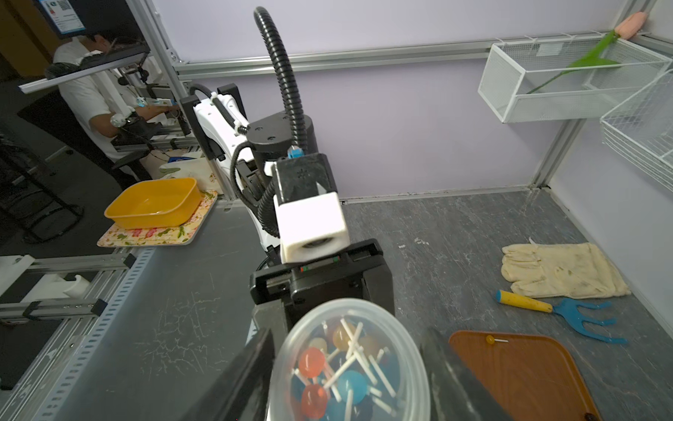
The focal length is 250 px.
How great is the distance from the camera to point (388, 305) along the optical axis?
17.9cm

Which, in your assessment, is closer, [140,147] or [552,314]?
[552,314]

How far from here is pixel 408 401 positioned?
83 millimetres

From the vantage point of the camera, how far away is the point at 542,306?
1.703ft

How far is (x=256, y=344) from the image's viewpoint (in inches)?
3.32

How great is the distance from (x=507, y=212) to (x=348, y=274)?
0.72m

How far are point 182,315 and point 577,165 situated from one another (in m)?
1.09

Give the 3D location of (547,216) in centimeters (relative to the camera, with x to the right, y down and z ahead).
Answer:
(59.4, 1.6, 68.9)

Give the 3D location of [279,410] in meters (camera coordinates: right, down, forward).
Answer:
(-0.019, 0.061, 0.085)

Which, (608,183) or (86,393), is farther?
(608,183)

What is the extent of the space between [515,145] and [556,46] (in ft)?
0.81

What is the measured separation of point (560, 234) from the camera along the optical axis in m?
0.65

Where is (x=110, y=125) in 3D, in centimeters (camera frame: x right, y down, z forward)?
(-94.3, -33.4, 106.8)

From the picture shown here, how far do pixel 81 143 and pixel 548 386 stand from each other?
1.79 metres

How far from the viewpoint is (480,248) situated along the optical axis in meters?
0.64

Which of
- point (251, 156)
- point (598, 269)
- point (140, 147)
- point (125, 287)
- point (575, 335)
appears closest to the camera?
point (251, 156)

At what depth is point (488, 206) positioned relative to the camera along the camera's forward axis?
2.407 ft

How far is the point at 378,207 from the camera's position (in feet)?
2.54

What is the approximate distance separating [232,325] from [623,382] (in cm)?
75.1

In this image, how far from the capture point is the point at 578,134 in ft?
2.19

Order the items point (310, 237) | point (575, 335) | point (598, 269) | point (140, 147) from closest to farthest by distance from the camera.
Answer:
point (310, 237) → point (575, 335) → point (598, 269) → point (140, 147)

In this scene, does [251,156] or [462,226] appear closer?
[251,156]

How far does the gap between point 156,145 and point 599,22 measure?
4.944ft
